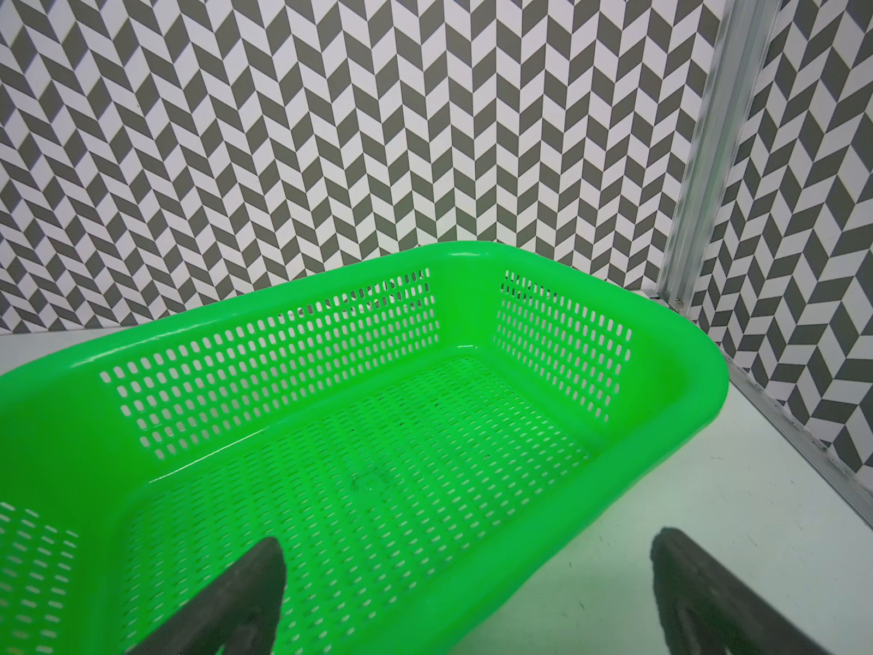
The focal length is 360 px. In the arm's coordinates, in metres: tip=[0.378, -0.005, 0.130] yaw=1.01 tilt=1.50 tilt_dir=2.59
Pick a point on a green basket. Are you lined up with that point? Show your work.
Green basket: at (410, 412)
Spot straight below the gripper: (450, 629)
Gap right in the image ≈ -0.035 m
Gap up in the image ≈ 0.181 m
Image right, in the arm's axes = (cos(yaw), sin(yaw)) = (cos(1.01), sin(1.01)) = (0.532, 0.847)
Image up, in the arm's axes = (-sin(yaw), cos(yaw)) = (-0.847, 0.532)
Move = gap right × image right + gap up × image up = -0.035 × (0.532, 0.847) + 0.181 × (-0.847, 0.532) = (-0.172, 0.067) m
New position = tip + move = (0.378, -0.005) + (-0.172, 0.067) = (0.206, 0.062) m
Distance to move = √((-0.172)² + 0.067²) = 0.185 m
Lined up (within 0.02 m)? 0.185 ≥ 0.02, so no
